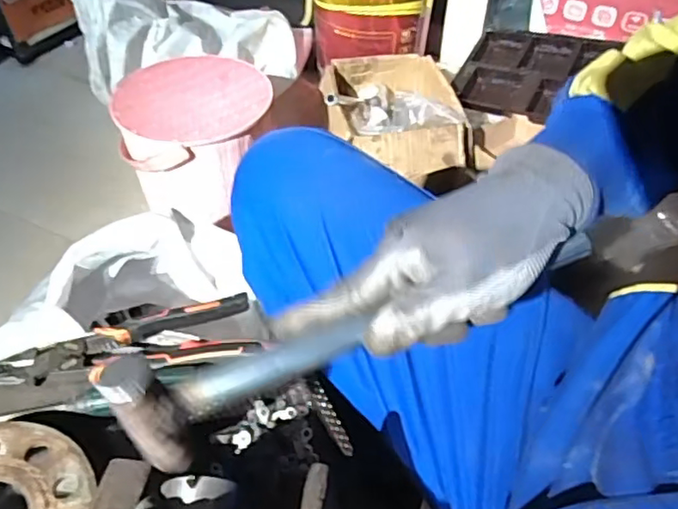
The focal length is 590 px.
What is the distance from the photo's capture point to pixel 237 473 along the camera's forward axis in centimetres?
44.0

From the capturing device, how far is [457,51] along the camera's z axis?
1407 millimetres

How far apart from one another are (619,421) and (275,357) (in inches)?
6.71

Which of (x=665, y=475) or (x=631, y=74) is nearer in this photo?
(x=665, y=475)

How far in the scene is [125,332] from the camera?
51.6cm

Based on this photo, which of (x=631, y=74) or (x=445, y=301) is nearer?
(x=445, y=301)

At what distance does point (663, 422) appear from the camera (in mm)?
277

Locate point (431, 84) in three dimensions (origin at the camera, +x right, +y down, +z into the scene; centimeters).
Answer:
(20.3, -37.1, 127.5)

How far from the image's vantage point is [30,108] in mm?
1324

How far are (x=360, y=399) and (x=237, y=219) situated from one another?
0.172 m

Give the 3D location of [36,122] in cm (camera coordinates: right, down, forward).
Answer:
(-66.0, -29.0, 129.2)

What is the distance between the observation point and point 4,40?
142.9 cm

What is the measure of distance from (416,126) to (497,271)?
2.675ft

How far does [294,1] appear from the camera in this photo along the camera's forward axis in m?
1.581

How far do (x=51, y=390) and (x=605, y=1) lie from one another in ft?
3.722

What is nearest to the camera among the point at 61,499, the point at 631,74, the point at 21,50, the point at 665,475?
the point at 665,475

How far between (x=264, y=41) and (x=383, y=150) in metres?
0.408

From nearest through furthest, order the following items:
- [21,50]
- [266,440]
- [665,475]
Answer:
[665,475], [266,440], [21,50]

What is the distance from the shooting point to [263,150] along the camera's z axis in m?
0.480

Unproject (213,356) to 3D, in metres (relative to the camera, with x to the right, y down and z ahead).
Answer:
(-0.103, 0.083, 0.495)

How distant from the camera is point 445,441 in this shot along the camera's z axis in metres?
0.421

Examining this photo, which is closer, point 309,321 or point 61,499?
point 309,321

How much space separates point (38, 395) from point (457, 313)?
36.3cm
